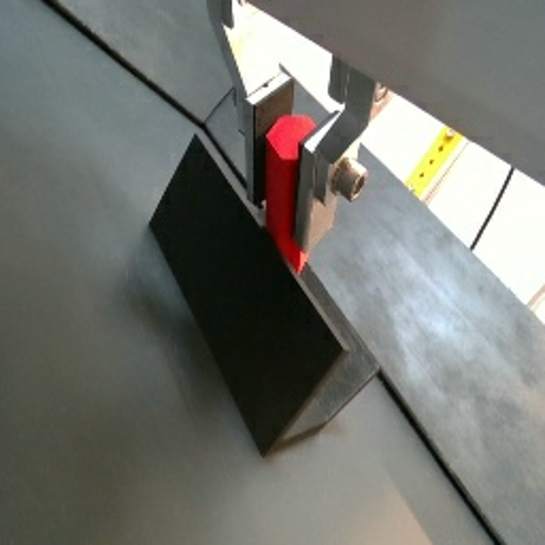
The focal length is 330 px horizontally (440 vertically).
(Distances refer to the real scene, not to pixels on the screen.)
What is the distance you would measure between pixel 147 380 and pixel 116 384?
0.013 metres

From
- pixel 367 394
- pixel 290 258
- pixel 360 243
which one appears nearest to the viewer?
pixel 290 258

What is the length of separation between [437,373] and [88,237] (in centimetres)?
33.0

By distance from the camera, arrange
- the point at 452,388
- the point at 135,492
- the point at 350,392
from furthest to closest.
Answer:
the point at 452,388 → the point at 350,392 → the point at 135,492

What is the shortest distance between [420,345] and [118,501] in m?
0.336

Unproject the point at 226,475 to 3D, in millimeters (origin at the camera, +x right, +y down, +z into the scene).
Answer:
(-14, 53, 116)

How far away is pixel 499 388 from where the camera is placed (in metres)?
0.333

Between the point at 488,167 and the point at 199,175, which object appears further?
the point at 488,167

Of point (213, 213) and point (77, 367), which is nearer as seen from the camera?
point (77, 367)

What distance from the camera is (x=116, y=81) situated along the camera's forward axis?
340 millimetres

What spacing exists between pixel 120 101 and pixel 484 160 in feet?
4.353

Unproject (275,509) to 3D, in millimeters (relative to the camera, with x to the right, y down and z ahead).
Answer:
(4, 65, 123)

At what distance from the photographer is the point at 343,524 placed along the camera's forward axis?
0.480 feet

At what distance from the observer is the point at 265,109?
0.423 ft

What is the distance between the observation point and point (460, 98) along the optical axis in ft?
0.202

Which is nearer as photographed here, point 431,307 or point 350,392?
point 350,392

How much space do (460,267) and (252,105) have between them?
0.380 m

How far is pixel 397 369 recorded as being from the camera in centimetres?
33.9

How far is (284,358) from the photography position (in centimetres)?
13.7

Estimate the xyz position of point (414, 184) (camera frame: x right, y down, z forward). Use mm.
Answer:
(250, -115, 561)

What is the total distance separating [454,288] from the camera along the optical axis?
15.45 inches

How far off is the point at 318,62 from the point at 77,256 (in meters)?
1.408

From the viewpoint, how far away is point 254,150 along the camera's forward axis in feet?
0.438
